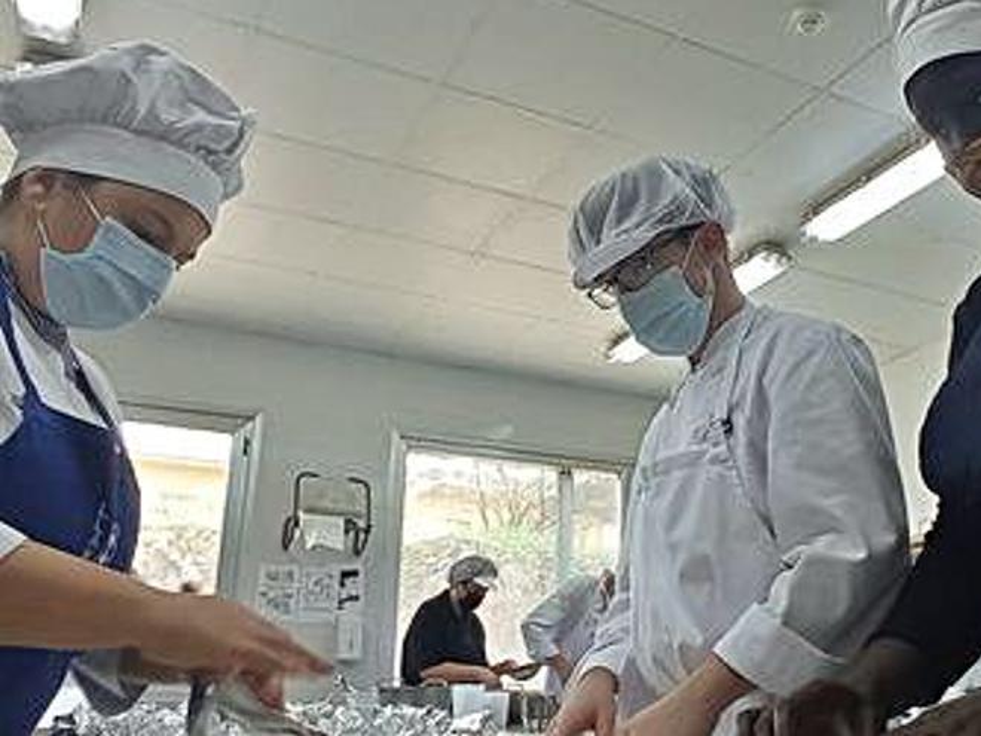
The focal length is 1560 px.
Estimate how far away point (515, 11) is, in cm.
284.7
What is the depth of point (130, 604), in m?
1.508
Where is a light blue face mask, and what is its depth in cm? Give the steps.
Position in the image: (104, 277)
Edge pixels: (42, 283), (176, 268)
Span in pixels = sqrt((176 - 42)^2 + (283 - 268)^2) = 135 px
Actual span: about 16.1 cm
Depth = focal length * actual span / span in pixels = 1560 * 16.1 / 135 = 186.0 cm
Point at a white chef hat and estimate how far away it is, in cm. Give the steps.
Position in the image: (642, 211)
Edge pixels: (568, 249), (717, 176)
Span in pixels = sqrt((717 - 568)^2 + (249 - 176)^2) = 166 px
Actual span: about 20.5 cm
Depth = focal length * actual span / span in pixels = 1560 * 20.5 / 166 = 192.7 cm
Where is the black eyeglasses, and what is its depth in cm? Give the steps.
Position in the image: (638, 269)
Edge pixels: (592, 302), (697, 225)
Span in pixels = sqrt((697 - 592)^2 + (302 - 225)^2) = 130 px
Actual span: about 16.3 cm
Depth = focal length * actual span / span in pixels = 1560 * 16.3 / 130 = 195.6 cm
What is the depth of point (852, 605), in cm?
159.5
